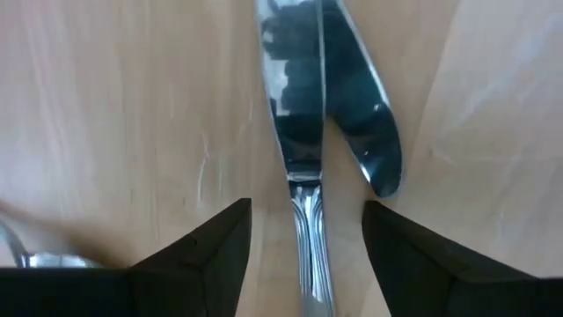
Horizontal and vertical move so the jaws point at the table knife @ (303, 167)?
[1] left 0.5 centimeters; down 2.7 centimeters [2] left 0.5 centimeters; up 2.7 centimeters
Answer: 2
